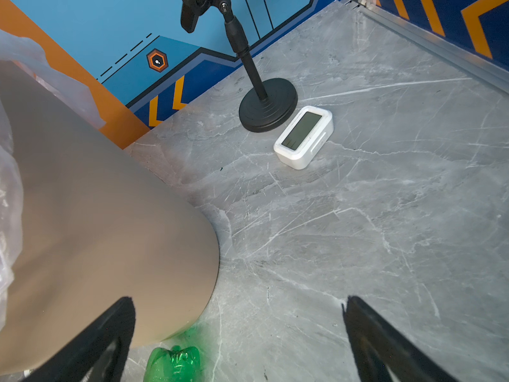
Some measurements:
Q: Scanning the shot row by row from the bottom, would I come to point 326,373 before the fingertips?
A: yes
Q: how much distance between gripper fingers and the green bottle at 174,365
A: 21.0 centimetres
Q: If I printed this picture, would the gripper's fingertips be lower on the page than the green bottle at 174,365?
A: no
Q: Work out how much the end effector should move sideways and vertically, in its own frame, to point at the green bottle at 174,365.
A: left by 6.9 centimetres, down by 18.7 centimetres
